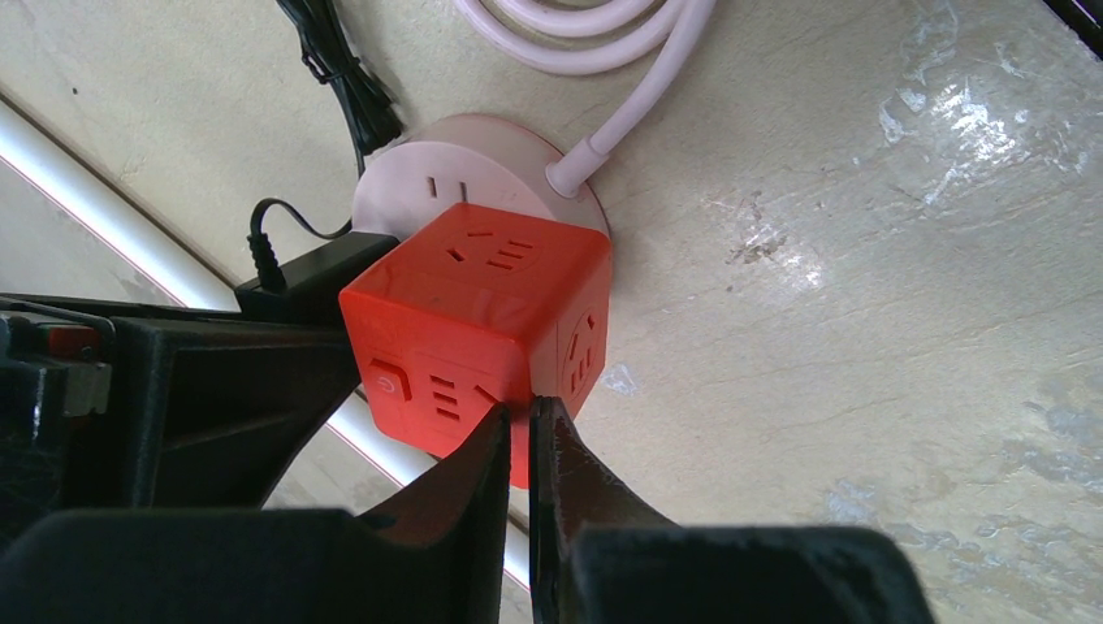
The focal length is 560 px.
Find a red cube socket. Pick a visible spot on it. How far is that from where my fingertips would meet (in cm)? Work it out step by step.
Where the fingertips would meet: at (530, 408), depth ≈ 14.8 cm
Red cube socket: at (476, 311), depth ≈ 13.9 cm
Forward = object depth - fingertip depth = 13.9 - 14.8 = -0.9 cm
Right of the fingertips ≈ -1.3 cm
Down from the fingertips ≈ -2.6 cm
Distance = √(forward² + right² + down²) = √((-0.9)² + (-1.3)² + (-2.6)²) = 3.0 cm
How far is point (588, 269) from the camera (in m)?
0.157
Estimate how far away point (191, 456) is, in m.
0.124
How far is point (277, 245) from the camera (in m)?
0.297
